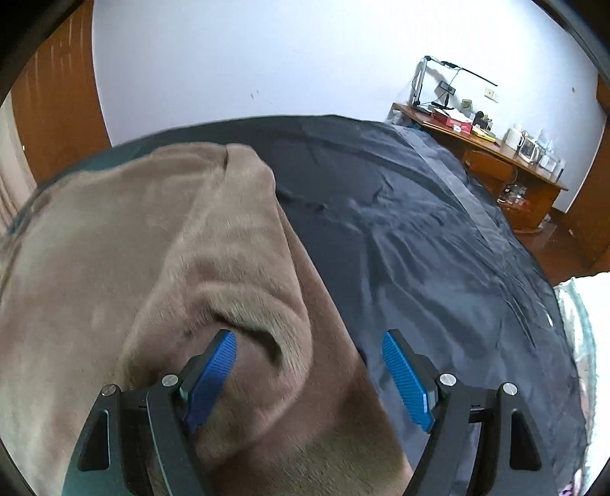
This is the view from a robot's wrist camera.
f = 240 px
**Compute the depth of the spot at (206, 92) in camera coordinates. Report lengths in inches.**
43.7 in

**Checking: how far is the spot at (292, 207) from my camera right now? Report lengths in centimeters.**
22.0 cm

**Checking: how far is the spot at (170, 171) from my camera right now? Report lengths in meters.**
0.241 m

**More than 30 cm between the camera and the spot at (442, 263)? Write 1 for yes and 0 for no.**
0

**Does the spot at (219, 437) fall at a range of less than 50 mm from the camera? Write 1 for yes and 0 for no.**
0

